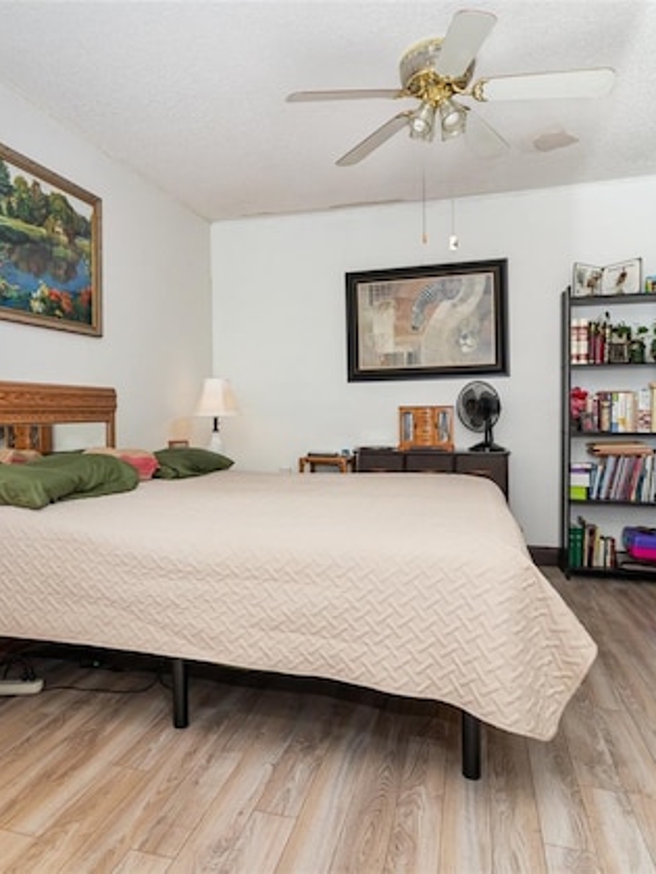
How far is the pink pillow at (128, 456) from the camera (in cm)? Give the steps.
Opposite edges: (87, 448), (151, 479)
Actual size ≈ 35.9 cm
Size in the image = √((151 − 87)² + (479 − 448)²) = 71 px
Focal length ≈ 610 px
Distance = focal length × actual size / size in the image = 610 × 35.9 / 71 = 308.4 cm
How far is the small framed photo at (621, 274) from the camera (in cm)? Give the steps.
Opposite edges: (599, 281), (642, 281)
Actual size ≈ 27.6 cm
Size in the image = 642 − 599 = 43 px
Distance = focal length × actual size / size in the image = 610 × 27.6 / 43 = 391.5 cm
